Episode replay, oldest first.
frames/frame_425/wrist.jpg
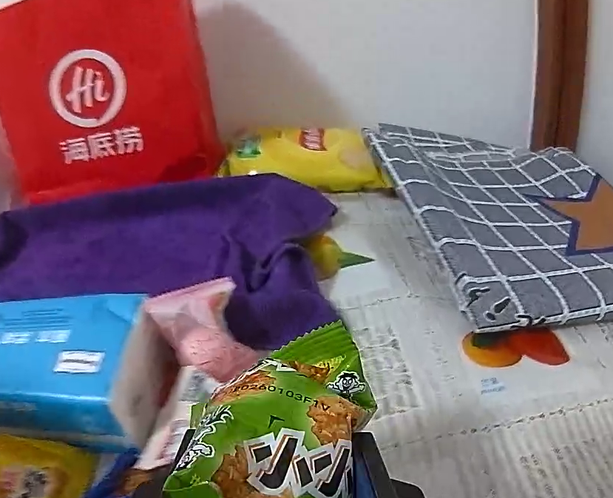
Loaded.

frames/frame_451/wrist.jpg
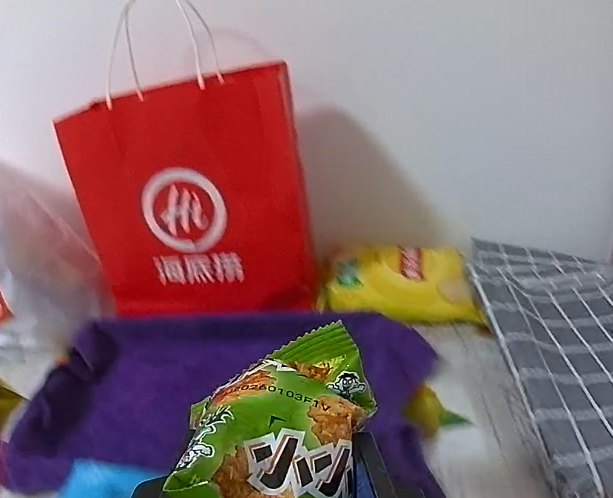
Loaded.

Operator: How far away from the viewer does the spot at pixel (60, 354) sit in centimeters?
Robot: The spot at pixel (60, 354) lies at roughly 48.8 centimeters from the camera.
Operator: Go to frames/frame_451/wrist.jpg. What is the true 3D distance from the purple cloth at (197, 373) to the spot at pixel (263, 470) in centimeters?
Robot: Measured point to point, the purple cloth at (197, 373) and the spot at pixel (263, 470) are 37.5 centimeters apart.
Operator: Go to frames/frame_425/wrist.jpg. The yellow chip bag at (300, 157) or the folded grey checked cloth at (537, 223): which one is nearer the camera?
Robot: Of the yellow chip bag at (300, 157) and the folded grey checked cloth at (537, 223), the one in front from the camera's view is the folded grey checked cloth.
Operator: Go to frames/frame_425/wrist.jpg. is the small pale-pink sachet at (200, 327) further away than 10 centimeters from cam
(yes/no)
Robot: yes
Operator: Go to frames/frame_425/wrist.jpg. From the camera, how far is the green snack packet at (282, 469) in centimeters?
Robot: The camera is separated from the green snack packet at (282, 469) by 8.6 centimeters.
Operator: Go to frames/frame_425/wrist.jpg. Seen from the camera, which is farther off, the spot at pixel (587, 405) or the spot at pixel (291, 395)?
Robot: Looking at the spot at pixel (587, 405) and the spot at pixel (291, 395), the one further back is the spot at pixel (587, 405).
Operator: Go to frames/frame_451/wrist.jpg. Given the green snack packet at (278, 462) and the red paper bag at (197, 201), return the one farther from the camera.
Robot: Comparing how far the green snack packet at (278, 462) and the red paper bag at (197, 201) are from the camera, the farther is the red paper bag.
